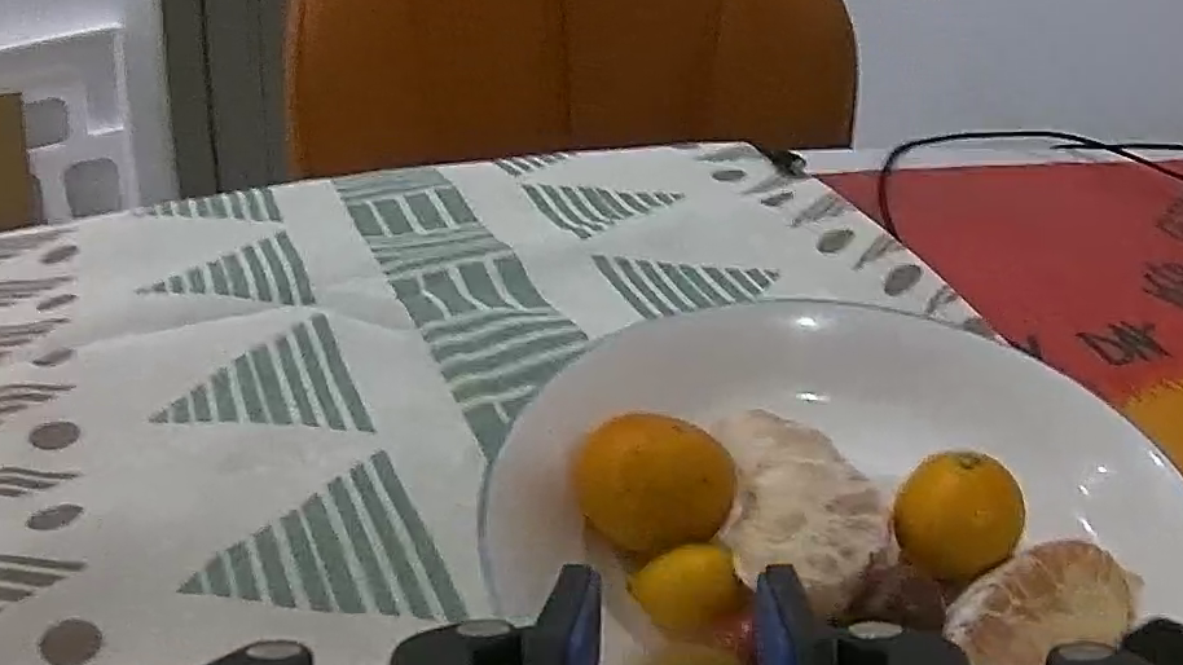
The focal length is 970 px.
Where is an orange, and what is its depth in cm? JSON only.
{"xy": [652, 479], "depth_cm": 24.9}
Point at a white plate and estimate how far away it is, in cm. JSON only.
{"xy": [897, 386], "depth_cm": 31.5}
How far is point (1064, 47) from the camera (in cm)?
92.7
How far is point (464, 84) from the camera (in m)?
0.67
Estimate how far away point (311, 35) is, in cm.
56.4
